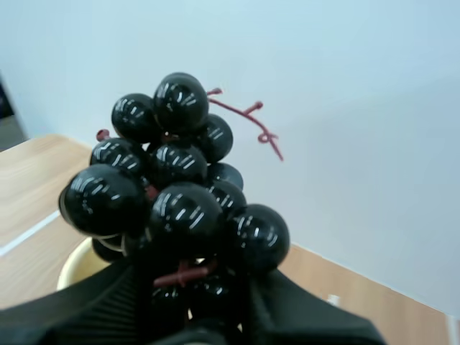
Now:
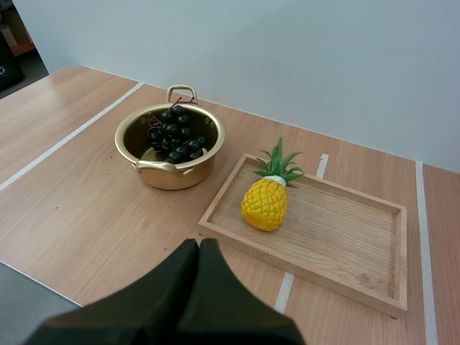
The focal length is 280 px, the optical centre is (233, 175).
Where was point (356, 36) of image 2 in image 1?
[416, 179]
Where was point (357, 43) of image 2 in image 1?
[415, 187]
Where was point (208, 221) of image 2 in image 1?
out of view
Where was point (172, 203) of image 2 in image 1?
out of view
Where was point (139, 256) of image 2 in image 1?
out of view
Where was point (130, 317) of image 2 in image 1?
on the gripper
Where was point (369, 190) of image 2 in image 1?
out of view
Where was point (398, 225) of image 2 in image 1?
out of view
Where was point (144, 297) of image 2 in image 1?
on the gripper
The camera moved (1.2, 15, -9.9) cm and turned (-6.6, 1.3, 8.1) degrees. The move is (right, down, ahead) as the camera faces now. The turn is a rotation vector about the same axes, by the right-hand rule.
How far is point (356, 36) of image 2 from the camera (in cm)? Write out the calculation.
Match in image 1: (416, 179)
Lens distortion: small
Without the rotation = (416, 179) rotated by (6.6, -1.3, -8.1) degrees = (405, 122)
Disparity in y = 122 − 36 = 86 px
Pixels from centre = 122 − 175 = -53 px
Depth = (focal length × move down − pixels from centre × move ahead) ÷ disparity = (280 × 15 − (-53) × (-9.9)) ÷ 86 = (4200 − 524.7) ÷ 86 = 3675.3 ÷ 86 = 42.7 cm
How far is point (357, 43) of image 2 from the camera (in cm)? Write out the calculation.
Match in image 1: (415, 187)
Lens distortion: small
Without the rotation = (415, 187) rotated by (6.6, -1.3, -8.1) degrees = (405, 130)
Disparity in y = 130 − 43 = 87 px
Pixels from centre = 130 − 175 = -45 px
Depth = (focal length × move down − pixels from centre × move ahead) ÷ disparity = (280 × 15 − (-45) × (-9.9)) ÷ 87 = (4200 − 445.5) ÷ 87 = 3754.5 ÷ 87 = 43.2 cm
